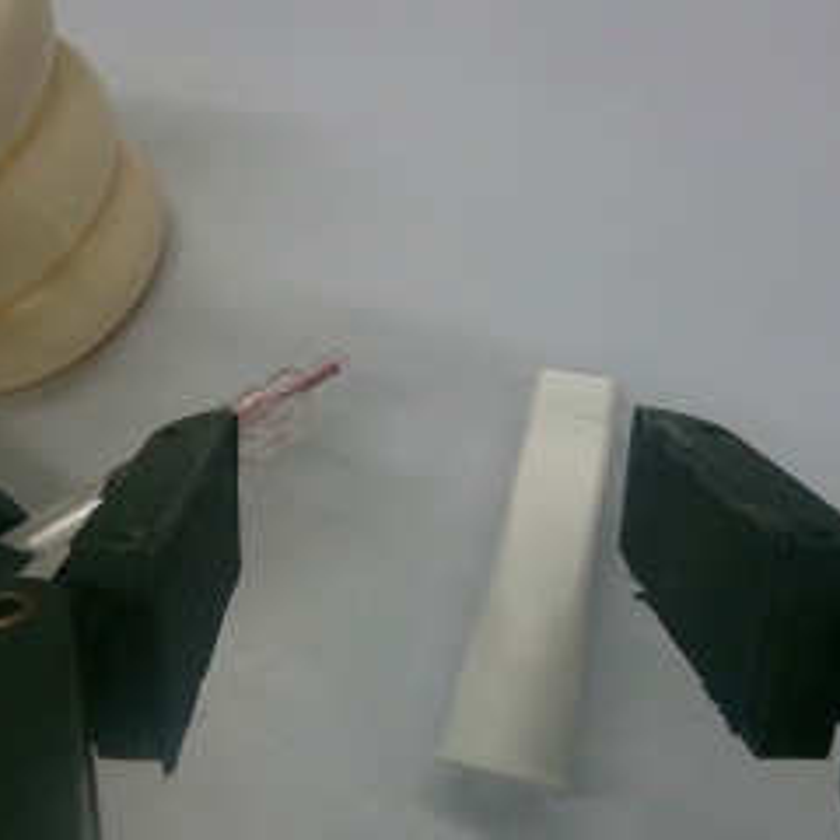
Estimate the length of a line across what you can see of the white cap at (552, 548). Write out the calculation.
Actual span ≈ 8.6 cm
Edges: (501, 774), (593, 375)
Span in pixels = √((593 - 501)² + (774 - 375)²) = 409 px
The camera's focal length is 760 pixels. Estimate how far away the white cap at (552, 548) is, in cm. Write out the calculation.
Depth = focal length · actual span / span in pixels = 760 · 8.6 / 409 = 16.0 cm
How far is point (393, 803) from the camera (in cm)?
15.7
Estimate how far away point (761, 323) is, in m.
0.191
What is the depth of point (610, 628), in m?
0.165
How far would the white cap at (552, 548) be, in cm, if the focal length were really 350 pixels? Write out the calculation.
Depth = focal length · actual span / span in pixels = 350 · 8.6 / 409 = 7.4 cm
